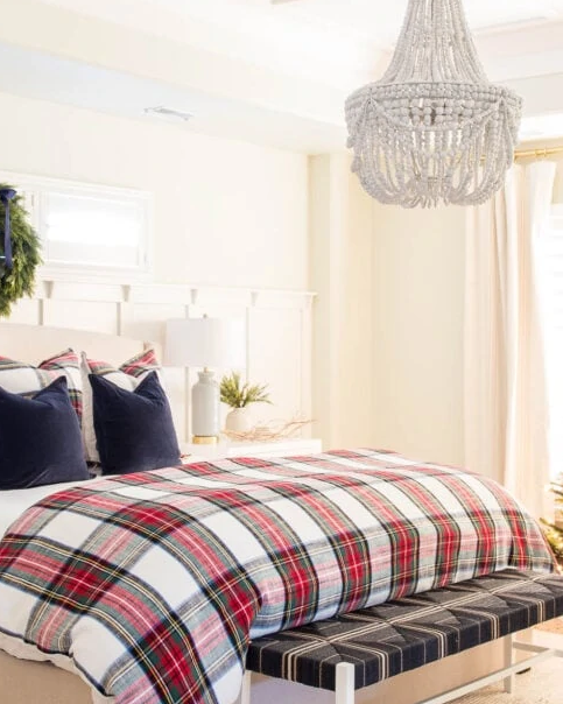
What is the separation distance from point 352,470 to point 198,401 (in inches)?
76.1

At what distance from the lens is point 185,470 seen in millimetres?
3978

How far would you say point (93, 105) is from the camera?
5.70 m

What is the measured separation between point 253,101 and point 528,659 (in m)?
2.97

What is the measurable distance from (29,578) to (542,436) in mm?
3924

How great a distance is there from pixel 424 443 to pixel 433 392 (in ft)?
1.02

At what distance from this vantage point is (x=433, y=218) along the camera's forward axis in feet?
23.3

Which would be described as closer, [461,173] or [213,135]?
[461,173]

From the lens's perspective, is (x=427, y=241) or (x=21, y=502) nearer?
(x=21, y=502)

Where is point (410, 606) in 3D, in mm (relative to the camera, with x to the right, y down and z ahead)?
(382, 753, 3532)

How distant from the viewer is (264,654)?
3.04 meters

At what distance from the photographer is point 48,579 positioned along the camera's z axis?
3.21m

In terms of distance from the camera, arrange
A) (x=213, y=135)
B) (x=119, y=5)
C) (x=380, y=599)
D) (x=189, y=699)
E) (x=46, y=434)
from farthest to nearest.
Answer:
1. (x=213, y=135)
2. (x=119, y=5)
3. (x=46, y=434)
4. (x=380, y=599)
5. (x=189, y=699)

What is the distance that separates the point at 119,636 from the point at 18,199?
2897 millimetres

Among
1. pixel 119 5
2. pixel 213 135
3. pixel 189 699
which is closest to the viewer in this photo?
pixel 189 699

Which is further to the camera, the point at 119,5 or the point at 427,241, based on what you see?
the point at 427,241

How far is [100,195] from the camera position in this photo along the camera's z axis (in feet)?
19.2

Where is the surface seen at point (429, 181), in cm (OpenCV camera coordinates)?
(46, -54, 379)

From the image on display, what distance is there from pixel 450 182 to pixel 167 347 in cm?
254

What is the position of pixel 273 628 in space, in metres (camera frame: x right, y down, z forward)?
(-0.02, 0.74, 3.19)

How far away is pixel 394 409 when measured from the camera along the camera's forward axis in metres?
7.27

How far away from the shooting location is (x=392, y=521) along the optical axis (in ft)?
12.1

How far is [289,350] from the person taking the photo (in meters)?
6.92
